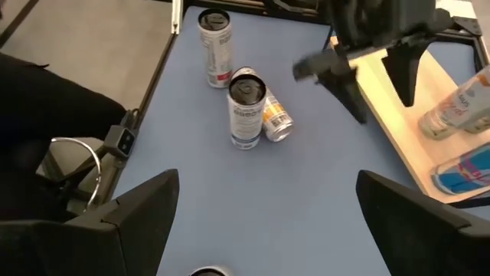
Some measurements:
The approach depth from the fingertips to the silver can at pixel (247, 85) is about 26 cm.
